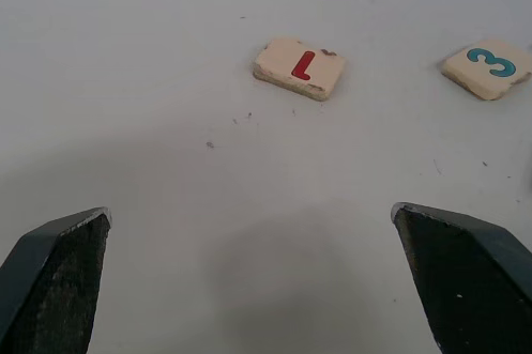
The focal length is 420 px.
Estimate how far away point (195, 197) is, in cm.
14.1
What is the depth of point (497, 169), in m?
0.15
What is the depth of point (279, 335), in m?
0.11
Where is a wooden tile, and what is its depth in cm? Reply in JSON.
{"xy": [305, 70], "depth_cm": 18.0}
